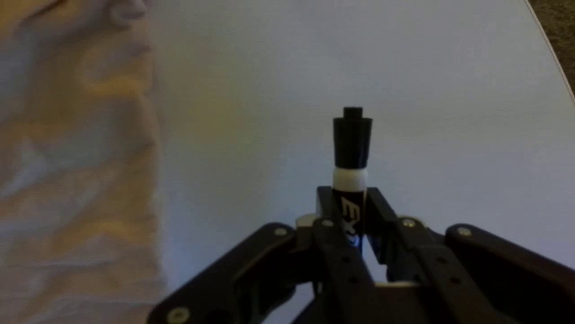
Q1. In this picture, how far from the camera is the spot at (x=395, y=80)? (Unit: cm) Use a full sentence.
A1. From the viewpoint of this photo, the spot at (x=395, y=80) is 19.9 centimetres away.

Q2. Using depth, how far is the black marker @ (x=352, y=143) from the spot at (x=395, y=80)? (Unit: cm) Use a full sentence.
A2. The vector from the black marker @ (x=352, y=143) to the spot at (x=395, y=80) has a length of 7.7 centimetres.

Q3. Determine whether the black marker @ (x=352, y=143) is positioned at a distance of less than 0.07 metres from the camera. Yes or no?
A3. no

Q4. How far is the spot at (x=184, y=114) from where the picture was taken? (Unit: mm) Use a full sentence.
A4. Seen from the camera, the spot at (x=184, y=114) lies at a depth of 203 millimetres.

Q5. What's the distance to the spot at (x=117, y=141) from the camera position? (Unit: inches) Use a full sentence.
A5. From where the picture was taken, the spot at (x=117, y=141) is about 8.0 inches away.

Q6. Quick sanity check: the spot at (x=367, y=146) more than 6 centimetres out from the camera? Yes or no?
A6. yes

